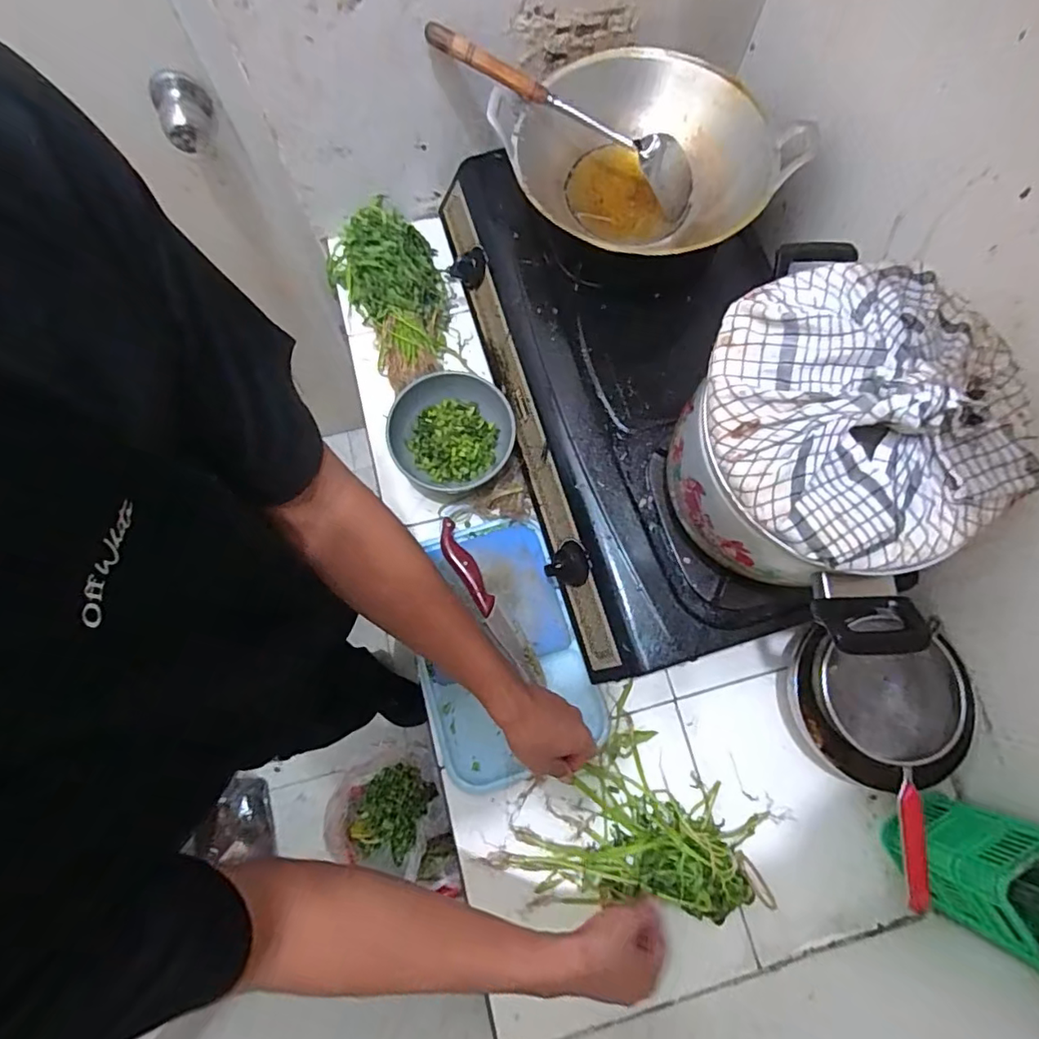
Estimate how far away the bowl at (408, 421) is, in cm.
71.6
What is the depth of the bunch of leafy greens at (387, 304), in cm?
75.9
